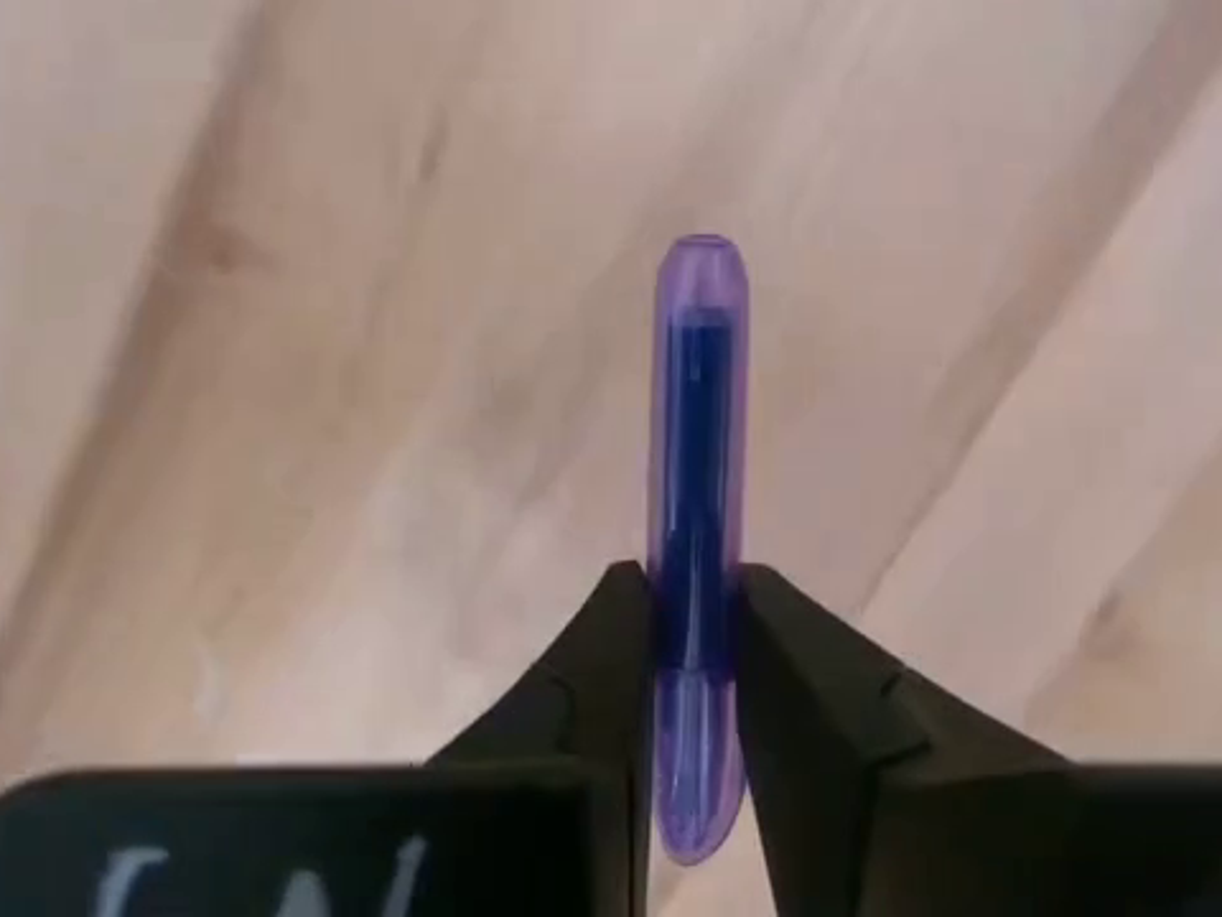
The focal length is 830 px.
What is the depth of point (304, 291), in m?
0.134
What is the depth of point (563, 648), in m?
0.080
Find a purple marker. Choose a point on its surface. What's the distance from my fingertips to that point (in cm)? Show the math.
Where the fingertips would meet: pixel (699, 610), depth ~ 11.0 cm
Purple marker: pixel (698, 390), depth ~ 9.1 cm
Forward = object depth - fingertip depth = 9.1 - 11.0 = -1.9 cm
Right of the fingertips ~ -0.2 cm
Down from the fingertips ~ -2.7 cm
Straight-line distance = sqrt(forward**2 + right**2 + down**2) = sqrt((-1.9)**2 + (-0.2)**2 + (-2.7)**2) = 3.3 cm
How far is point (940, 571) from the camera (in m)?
0.164
